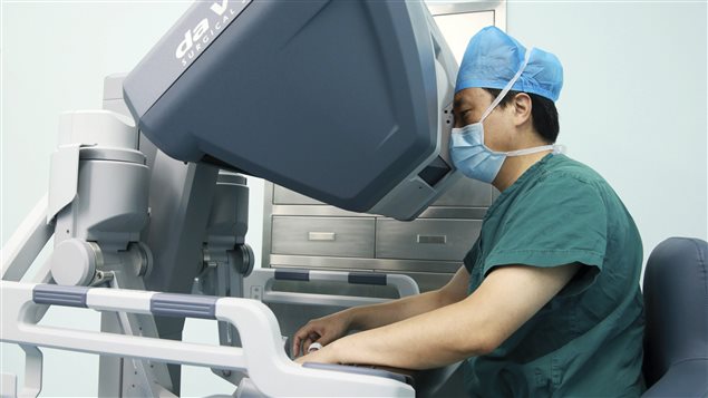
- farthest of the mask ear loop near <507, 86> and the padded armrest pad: The mask ear loop
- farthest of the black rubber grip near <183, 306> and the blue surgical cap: The blue surgical cap
